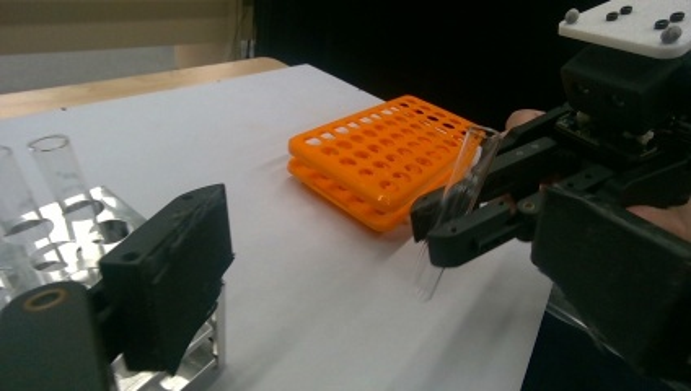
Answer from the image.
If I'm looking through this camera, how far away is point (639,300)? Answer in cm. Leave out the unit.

6.6

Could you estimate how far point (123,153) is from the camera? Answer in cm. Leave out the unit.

34.2

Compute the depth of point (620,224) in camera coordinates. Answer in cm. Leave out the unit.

7.1

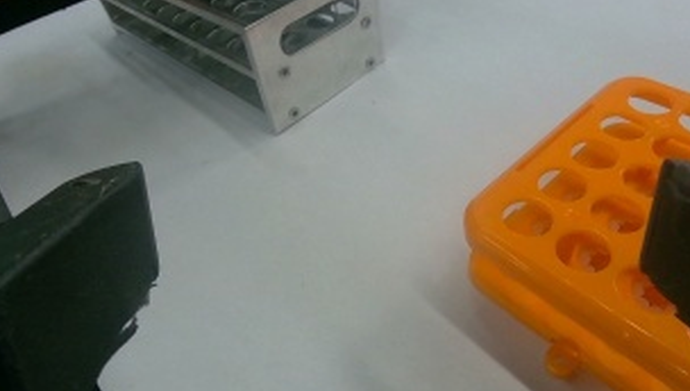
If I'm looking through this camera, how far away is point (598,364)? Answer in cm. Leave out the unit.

16.5

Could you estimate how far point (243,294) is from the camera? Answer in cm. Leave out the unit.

23.6

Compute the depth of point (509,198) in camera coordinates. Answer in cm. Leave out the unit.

18.6

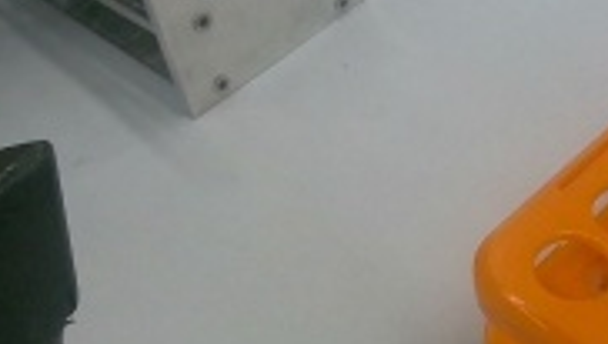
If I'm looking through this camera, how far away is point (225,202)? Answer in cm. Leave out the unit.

26.5

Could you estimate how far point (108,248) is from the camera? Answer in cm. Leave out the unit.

25.9

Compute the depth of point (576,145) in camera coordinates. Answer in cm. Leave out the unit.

25.1

